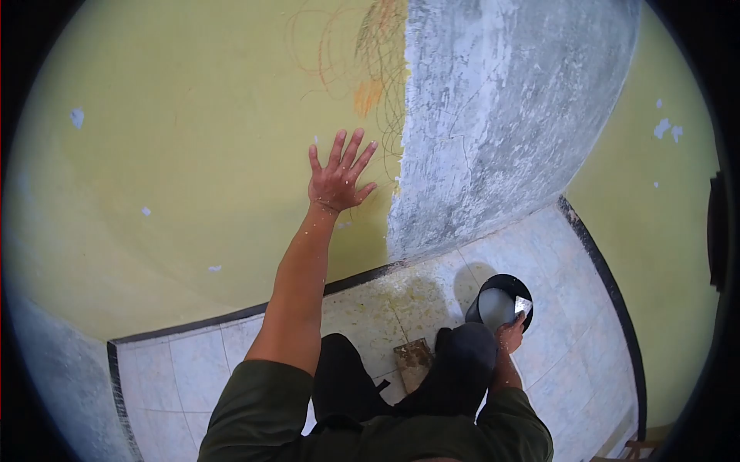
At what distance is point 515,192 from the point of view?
806mm

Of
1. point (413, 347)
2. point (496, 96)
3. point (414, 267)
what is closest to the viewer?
point (496, 96)

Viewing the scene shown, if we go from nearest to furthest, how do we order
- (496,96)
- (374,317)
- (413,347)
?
(496,96)
(413,347)
(374,317)

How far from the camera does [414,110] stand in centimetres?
38.3

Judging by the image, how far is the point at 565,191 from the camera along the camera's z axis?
104.5 centimetres

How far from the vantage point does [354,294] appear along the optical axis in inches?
37.95

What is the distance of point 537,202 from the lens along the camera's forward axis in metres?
1.028

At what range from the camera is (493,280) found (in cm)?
73.4

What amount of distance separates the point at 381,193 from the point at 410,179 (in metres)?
0.077

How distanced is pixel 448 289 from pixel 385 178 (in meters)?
0.648

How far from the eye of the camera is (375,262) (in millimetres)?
872

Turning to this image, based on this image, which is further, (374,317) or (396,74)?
(374,317)

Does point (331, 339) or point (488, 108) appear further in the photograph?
point (331, 339)

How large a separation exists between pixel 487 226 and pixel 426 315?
19.27 inches

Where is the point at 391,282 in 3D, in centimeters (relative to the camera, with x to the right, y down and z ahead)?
(11.2, 21.4, 98.5)

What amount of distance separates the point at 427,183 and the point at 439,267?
1.736 ft

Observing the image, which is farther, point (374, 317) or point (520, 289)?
point (374, 317)

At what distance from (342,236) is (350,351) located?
35.6 centimetres

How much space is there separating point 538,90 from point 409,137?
0.391 m

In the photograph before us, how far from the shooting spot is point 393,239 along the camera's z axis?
76.6cm

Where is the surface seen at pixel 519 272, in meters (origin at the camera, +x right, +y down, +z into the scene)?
(0.740, 0.195, 0.949)

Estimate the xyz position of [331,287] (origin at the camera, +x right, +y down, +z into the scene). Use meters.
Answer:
(-0.139, 0.231, 0.954)

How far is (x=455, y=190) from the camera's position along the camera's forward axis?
65.2 centimetres
